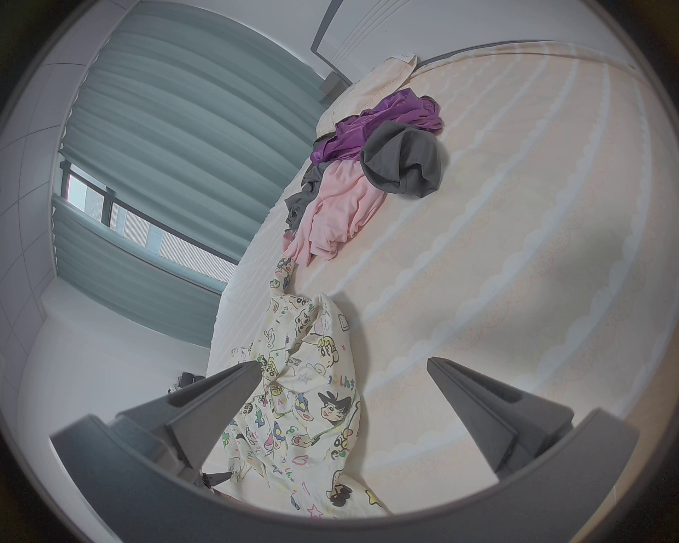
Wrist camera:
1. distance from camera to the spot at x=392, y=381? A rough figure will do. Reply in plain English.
About 163 mm from the camera.
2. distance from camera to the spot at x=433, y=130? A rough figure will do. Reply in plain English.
About 261 mm from the camera.
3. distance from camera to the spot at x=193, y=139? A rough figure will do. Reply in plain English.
About 953 mm from the camera.
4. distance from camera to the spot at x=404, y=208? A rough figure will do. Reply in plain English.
About 252 mm from the camera.
